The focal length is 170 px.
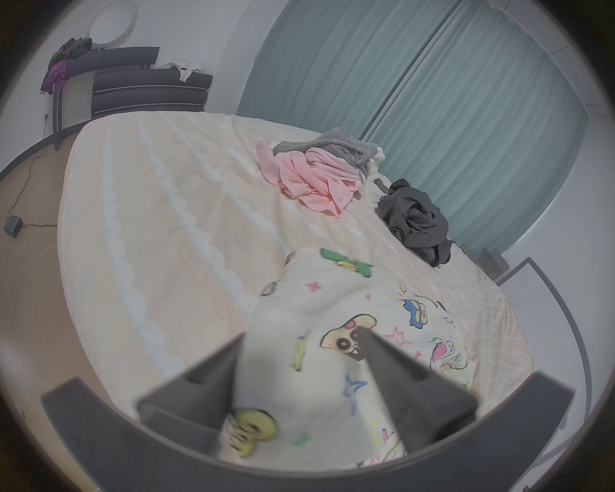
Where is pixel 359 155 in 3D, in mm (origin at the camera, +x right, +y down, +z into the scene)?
(123, -210, 345)

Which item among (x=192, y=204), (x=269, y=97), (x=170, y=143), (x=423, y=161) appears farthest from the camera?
(x=269, y=97)

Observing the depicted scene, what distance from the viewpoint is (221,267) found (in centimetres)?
14.4

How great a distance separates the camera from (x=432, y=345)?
0.12 meters

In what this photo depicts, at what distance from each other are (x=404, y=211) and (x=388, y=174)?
1157 millimetres

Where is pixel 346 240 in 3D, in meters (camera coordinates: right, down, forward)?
(0.066, -0.009, 0.272)

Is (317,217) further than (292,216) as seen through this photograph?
Yes

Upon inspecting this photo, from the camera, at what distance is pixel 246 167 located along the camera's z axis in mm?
276

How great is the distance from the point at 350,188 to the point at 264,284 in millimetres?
311

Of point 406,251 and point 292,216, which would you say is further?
point 406,251

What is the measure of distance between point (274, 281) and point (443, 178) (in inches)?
62.65

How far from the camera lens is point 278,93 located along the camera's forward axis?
52.97 inches

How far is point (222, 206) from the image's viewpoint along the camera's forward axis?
191 millimetres

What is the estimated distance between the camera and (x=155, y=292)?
10.0 cm

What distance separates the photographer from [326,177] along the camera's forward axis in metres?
0.31

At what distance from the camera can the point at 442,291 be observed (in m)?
0.34

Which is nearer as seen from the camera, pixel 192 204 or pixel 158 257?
pixel 158 257

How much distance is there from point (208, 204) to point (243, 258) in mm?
88

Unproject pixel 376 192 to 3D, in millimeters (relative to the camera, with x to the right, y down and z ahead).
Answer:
(281, -216, 623)

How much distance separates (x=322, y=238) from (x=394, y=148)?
4.640 ft

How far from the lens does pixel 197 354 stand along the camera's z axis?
9.0cm

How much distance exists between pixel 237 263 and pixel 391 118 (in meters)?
1.59

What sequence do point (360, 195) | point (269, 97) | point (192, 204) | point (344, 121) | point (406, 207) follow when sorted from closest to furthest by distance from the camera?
1. point (192, 204)
2. point (406, 207)
3. point (360, 195)
4. point (344, 121)
5. point (269, 97)
